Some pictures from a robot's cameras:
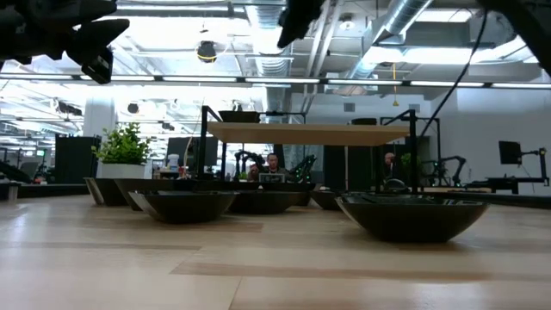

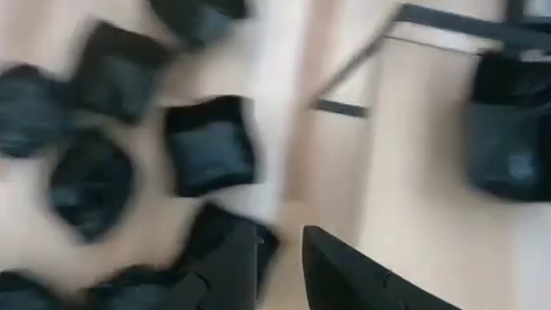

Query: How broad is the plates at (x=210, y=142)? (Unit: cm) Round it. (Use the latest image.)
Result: 8 centimetres
